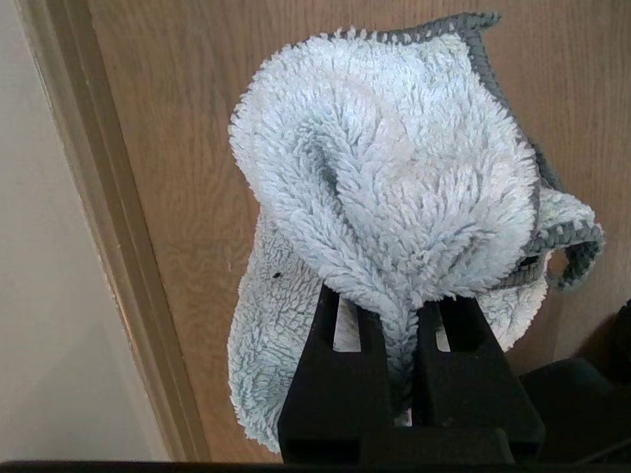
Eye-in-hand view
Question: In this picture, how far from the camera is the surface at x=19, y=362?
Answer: 35.9 cm

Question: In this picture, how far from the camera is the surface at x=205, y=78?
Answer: 42.2 cm

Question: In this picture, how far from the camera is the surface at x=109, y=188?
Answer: 44.5 cm

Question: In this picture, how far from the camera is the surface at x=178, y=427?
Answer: 59.5 cm

